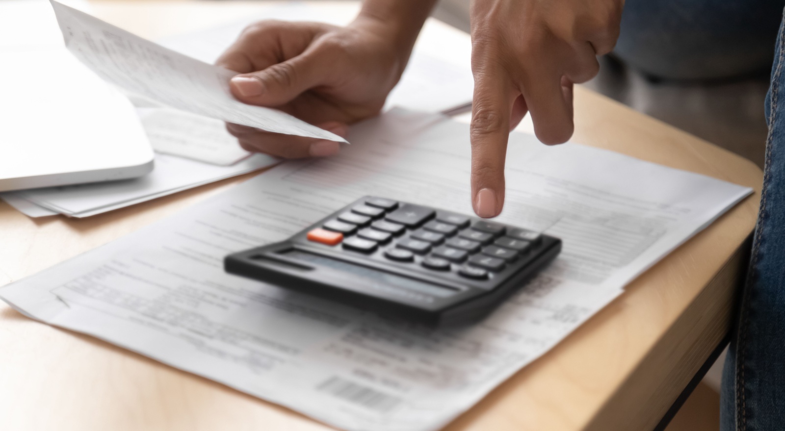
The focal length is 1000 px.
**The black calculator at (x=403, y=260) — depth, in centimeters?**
44.6

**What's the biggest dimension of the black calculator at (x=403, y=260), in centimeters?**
14.5

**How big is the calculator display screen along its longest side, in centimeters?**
7.5

